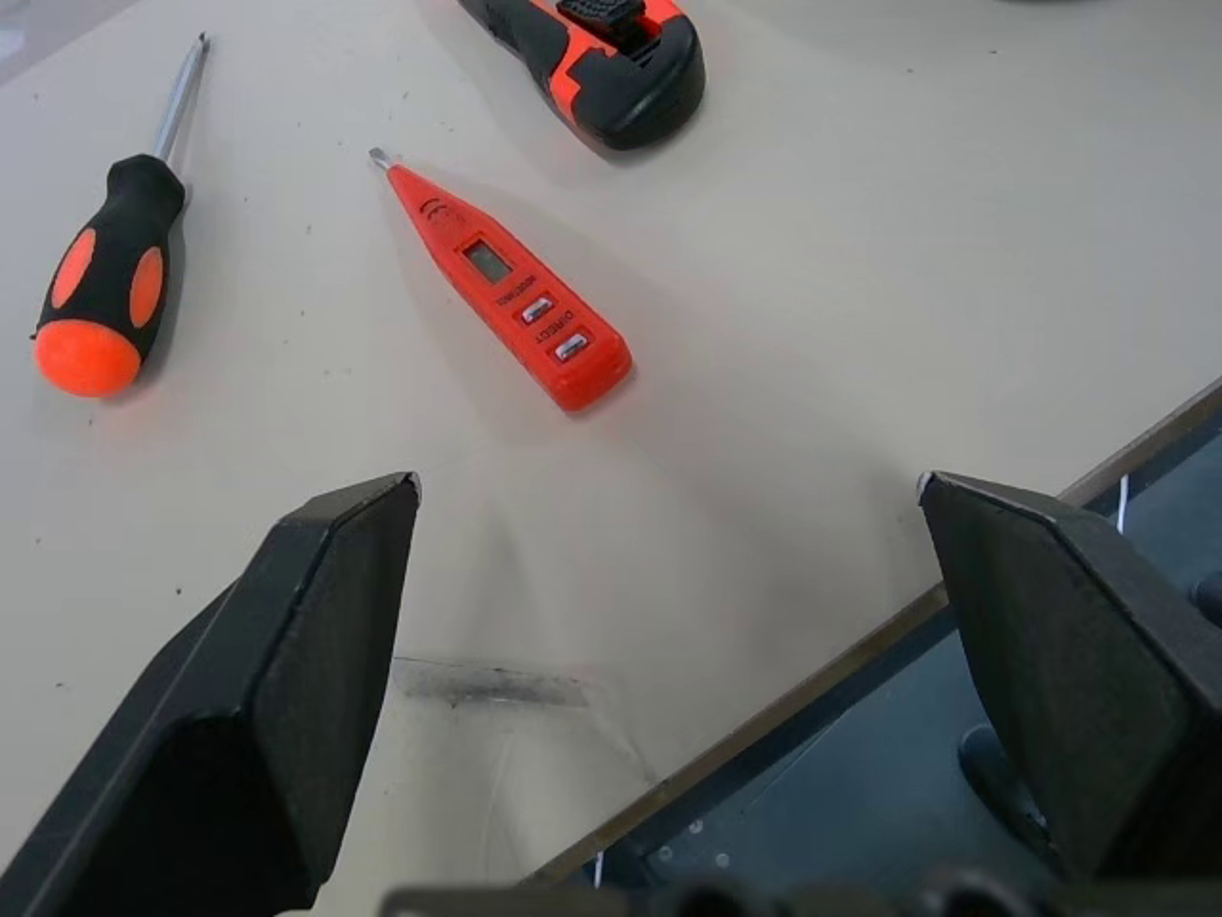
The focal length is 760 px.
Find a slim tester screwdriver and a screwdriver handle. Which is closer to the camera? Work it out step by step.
Slim tester screwdriver: at (575, 354), depth ≈ 14.0 cm
Screwdriver handle: at (104, 306), depth ≈ 18.0 cm
Compare the depths: 14.0 < 18.0
Closer: slim tester screwdriver
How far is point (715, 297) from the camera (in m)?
0.150
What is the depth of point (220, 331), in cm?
19.0
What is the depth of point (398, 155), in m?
0.201
